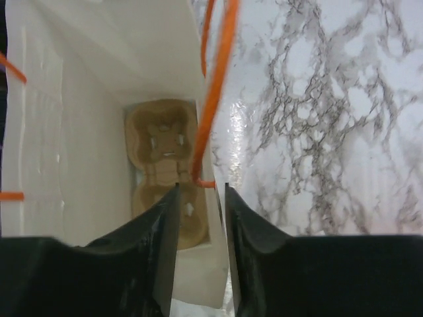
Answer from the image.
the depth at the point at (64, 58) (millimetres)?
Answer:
Roughly 212 mm.
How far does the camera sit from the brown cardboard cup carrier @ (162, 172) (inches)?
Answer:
Somewhere near 14.7 in.
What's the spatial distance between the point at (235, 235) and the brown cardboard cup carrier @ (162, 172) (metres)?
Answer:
Estimated: 0.304 m.
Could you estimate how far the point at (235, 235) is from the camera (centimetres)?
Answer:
That's 8.0 cm.
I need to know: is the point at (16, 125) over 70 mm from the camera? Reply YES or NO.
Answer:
YES
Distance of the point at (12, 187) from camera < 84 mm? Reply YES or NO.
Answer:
NO
